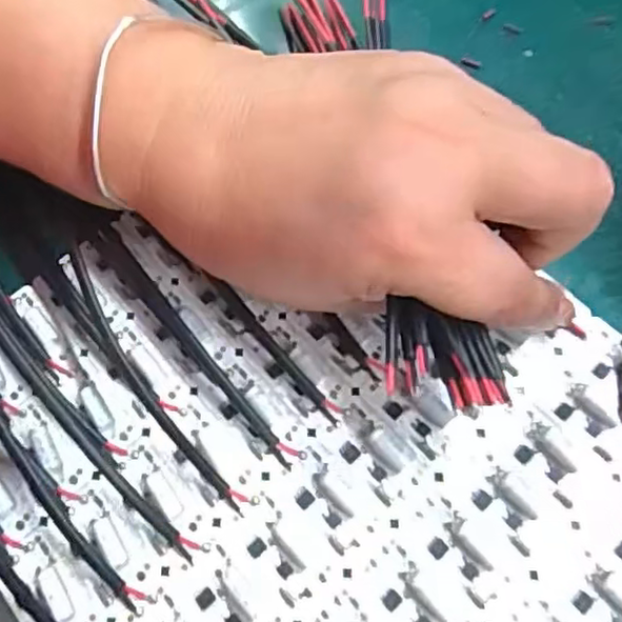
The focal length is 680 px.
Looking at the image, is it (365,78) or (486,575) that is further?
(486,575)

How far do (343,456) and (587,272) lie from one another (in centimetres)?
11.0

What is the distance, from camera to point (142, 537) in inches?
8.33

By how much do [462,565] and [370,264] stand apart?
0.10 meters

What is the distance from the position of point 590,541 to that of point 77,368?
16.6 cm

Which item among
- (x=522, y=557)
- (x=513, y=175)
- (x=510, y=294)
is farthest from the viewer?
(x=522, y=557)

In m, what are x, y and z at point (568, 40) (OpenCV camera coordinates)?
(0.110, -0.118, 0.293)

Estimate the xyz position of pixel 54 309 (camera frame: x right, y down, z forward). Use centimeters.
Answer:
(-9.1, -0.1, 23.3)

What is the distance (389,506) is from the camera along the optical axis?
220 mm

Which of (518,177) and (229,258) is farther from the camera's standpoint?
(229,258)

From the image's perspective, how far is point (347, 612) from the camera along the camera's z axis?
0.686 feet

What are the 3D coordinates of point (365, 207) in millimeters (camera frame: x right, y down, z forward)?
(13, -27, 170)

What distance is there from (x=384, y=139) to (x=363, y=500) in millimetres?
112

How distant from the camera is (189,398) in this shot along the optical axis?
22.7 centimetres

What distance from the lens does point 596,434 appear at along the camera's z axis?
0.23 m

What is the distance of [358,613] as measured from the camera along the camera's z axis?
209 millimetres

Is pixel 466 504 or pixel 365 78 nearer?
pixel 365 78

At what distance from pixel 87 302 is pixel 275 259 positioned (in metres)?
0.08

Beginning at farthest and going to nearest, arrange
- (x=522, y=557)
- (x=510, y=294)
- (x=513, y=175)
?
(x=522, y=557), (x=510, y=294), (x=513, y=175)

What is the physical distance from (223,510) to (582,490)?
0.356 ft

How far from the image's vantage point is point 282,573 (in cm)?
21.1

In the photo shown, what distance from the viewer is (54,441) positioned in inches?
8.57

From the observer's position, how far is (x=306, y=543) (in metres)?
0.21
